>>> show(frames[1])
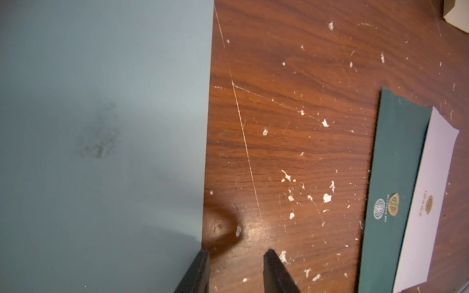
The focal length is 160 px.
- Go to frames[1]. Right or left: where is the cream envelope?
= right
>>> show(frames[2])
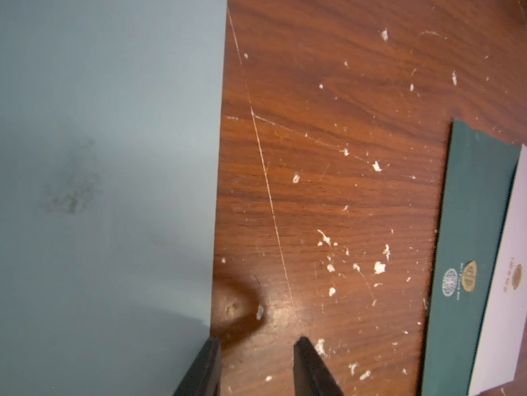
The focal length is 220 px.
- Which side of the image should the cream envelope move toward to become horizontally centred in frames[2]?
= left
